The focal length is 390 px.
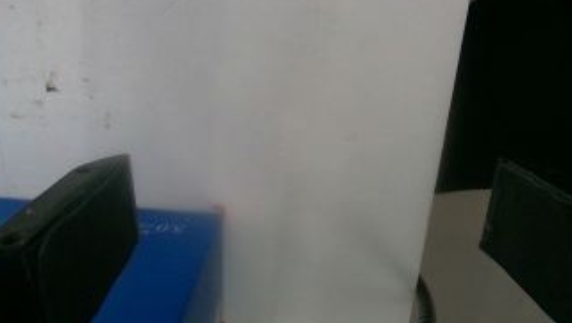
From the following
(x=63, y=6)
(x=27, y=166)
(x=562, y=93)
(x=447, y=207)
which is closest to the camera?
(x=63, y=6)

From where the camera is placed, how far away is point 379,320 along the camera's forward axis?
0.291 meters

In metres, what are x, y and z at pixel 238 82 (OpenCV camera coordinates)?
(-0.030, -0.049, 0.242)

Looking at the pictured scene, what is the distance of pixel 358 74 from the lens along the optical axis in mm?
241

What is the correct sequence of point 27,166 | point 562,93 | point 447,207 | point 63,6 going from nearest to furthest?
point 63,6 → point 27,166 → point 562,93 → point 447,207

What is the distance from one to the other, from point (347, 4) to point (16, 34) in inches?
8.04

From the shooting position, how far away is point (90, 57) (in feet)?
0.778

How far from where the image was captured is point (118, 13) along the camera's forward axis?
230 millimetres

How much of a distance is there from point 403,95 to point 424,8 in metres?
0.052

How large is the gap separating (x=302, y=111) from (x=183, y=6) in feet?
0.316

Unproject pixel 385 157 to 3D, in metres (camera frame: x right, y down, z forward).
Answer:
(0.065, -0.002, 0.256)

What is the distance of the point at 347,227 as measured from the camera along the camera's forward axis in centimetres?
27.0

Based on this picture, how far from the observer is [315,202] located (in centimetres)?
26.5

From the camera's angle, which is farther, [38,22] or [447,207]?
[447,207]

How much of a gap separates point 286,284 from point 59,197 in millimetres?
228

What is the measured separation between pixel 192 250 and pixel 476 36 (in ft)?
1.005

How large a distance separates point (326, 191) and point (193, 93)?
0.108m

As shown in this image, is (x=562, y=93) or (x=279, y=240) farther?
(x=562, y=93)

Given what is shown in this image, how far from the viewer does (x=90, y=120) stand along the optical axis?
24.8 cm

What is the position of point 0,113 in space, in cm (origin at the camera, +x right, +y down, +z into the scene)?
(-18.8, -3.2, 24.7)

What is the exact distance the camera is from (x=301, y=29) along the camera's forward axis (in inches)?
9.20

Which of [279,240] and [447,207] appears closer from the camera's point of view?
[279,240]

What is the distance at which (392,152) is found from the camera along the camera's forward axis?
255mm
